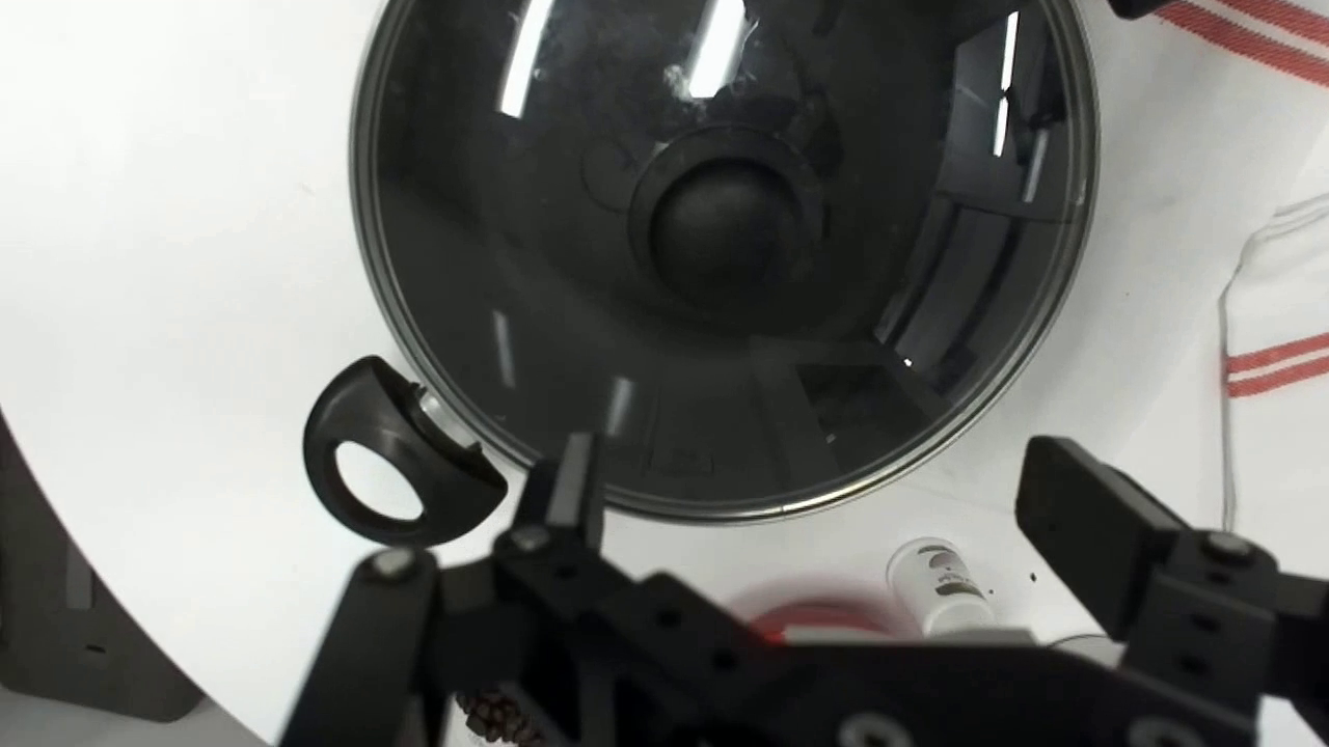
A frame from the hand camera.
For the slowest grab of the pot handle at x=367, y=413, should the gripper parked at the left or right edge of the picture be used?
Answer:
right
Which direction, right or left from the camera's perspective, does the pot handle travel if someone pushes it directly toward the lid?
Answer:
right
